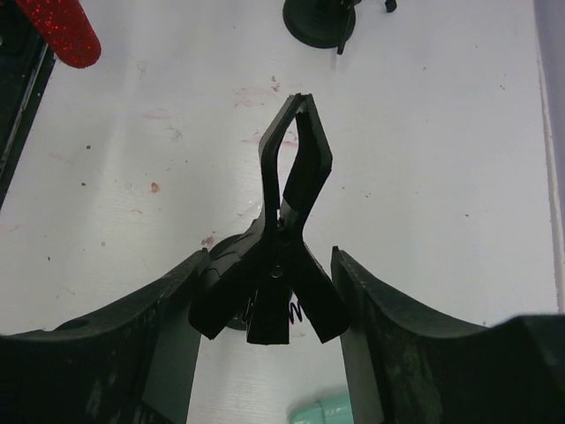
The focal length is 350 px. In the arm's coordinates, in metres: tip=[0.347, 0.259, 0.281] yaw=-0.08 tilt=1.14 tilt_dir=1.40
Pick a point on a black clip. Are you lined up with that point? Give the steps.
Black clip: pixel (269, 264)
Where the gripper would land if lowered straight down: (270, 259)
Offset right in the picture ≈ -0.006 m
Offset up in the picture ≈ -0.006 m
Picture right, in the arm's axes = (cos(yaw), sin(yaw)) = (cos(-0.08), sin(-0.08)) = (0.997, -0.080)
Picture up, in the arm's axes = (-sin(yaw), cos(yaw)) = (0.080, 0.997)
Move = offset right · picture right + offset up · picture up = -0.006 · (0.997, -0.080) + (-0.006) · (0.080, 0.997) = (-0.006, -0.006) m
Target = tip + move = (0.347, 0.259) + (-0.006, -0.006) = (0.341, 0.253) m
Length of the move = √((-0.006)² + (-0.006)²) = 0.008 m
Lined up (within 0.02 m)? 0.008 < 0.02, so yes
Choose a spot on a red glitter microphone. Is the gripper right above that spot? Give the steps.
Red glitter microphone: pixel (59, 19)
Where the gripper would land if lowered straight down: (270, 259)
Offset right in the picture ≈ -0.147 m
Offset up in the picture ≈ 0.190 m
Picture right, in the arm's axes = (cos(yaw), sin(yaw)) = (cos(-0.08), sin(-0.08)) = (0.997, -0.080)
Picture up, in the arm's axes = (-sin(yaw), cos(yaw)) = (0.080, 0.997)
Move = offset right · picture right + offset up · picture up = -0.147 · (0.997, -0.080) + 0.190 · (0.080, 0.997) = (-0.131, 0.201) m
Target = tip + move = (0.347, 0.259) + (-0.131, 0.201) = (0.216, 0.460) m
Length of the move = √((-0.131)² + 0.201²) = 0.240 m
Lined up (within 0.02 m)? 0.240 ≥ 0.02, so no
